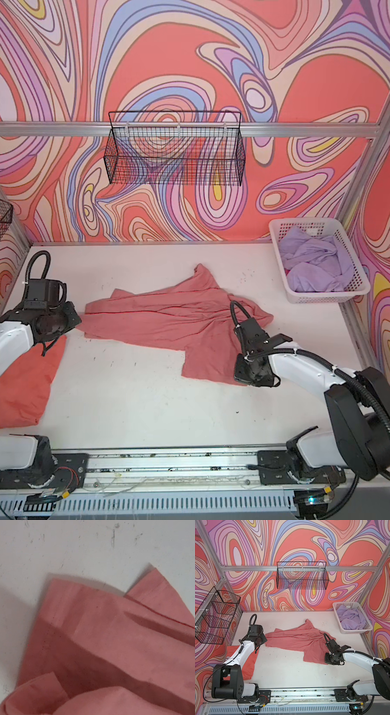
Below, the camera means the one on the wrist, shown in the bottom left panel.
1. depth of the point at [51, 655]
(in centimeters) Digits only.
19.7
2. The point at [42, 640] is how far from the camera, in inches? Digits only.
7.6
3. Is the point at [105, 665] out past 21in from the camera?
no
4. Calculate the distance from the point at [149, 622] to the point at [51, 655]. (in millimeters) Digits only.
101
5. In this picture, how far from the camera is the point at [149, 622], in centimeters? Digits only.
24.9
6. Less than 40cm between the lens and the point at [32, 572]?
yes
